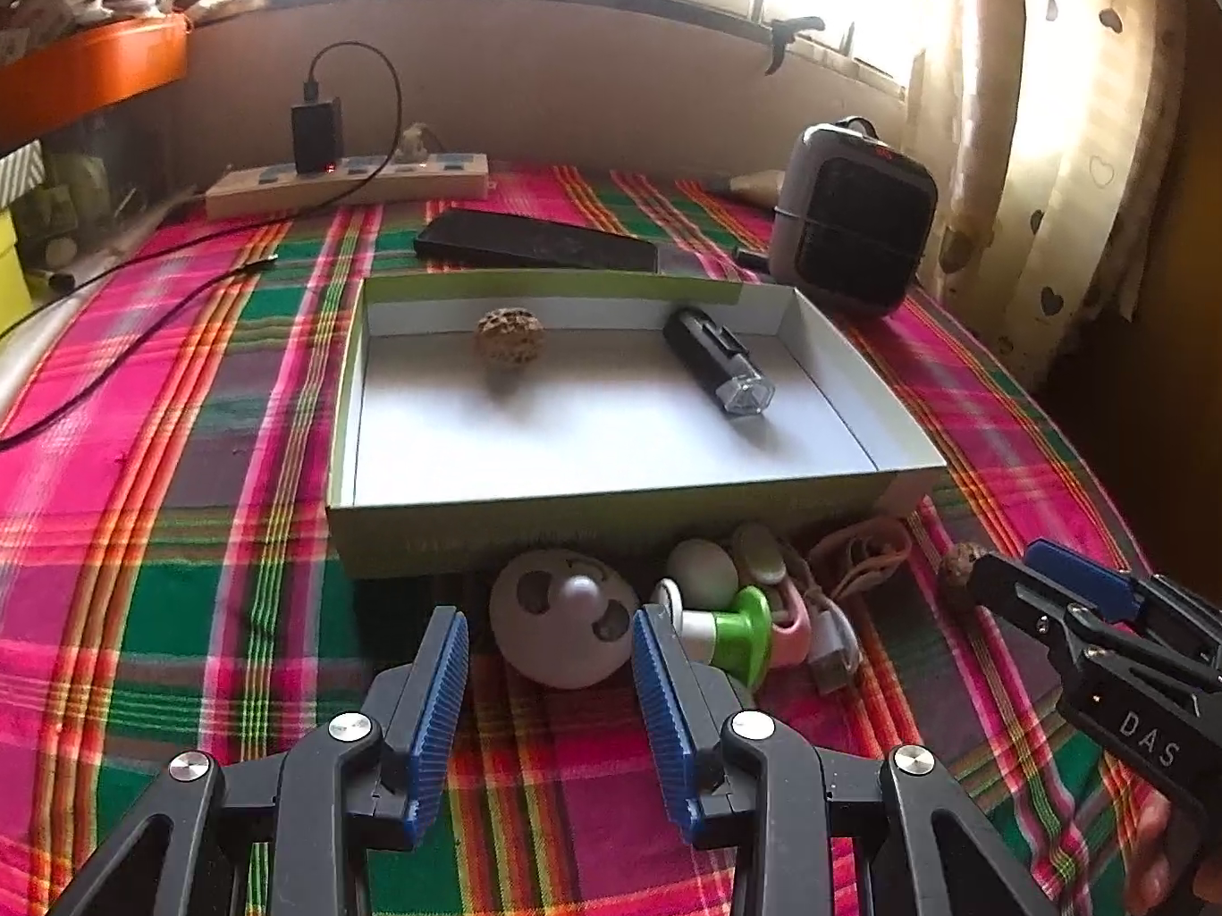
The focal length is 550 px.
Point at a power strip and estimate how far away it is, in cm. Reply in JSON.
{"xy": [346, 181], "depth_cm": 38.8}
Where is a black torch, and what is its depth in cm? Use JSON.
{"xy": [716, 360], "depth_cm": 24.9}
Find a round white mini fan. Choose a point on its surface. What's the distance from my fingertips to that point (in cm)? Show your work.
Where the fingertips would meet: pixel (545, 624), depth ≈ 13.1 cm
Round white mini fan: pixel (561, 629), depth ≈ 14.9 cm
Forward = object depth − fingertip depth = 14.9 − 13.1 = 1.8 cm
Right of the fingertips ≈ 0.4 cm
Down from the fingertips ≈ 0.6 cm
Straight-line distance = √(forward² + right² + down²) = √(1.8² + 0.4² + 0.6²) = 1.9 cm
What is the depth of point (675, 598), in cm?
14.5
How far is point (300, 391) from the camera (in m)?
0.232
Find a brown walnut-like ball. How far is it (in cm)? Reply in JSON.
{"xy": [508, 333], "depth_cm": 22.9}
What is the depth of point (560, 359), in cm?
26.2
